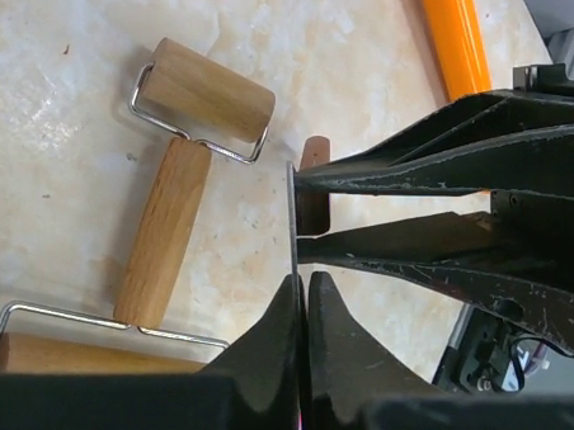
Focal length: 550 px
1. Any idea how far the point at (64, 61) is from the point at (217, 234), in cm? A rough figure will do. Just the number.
12
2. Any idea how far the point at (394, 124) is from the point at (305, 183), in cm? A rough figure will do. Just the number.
22
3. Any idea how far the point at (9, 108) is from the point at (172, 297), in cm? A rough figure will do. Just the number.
12
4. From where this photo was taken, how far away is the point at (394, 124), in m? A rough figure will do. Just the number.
0.40
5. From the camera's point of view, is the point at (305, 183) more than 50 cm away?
no
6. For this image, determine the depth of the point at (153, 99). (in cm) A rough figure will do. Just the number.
26
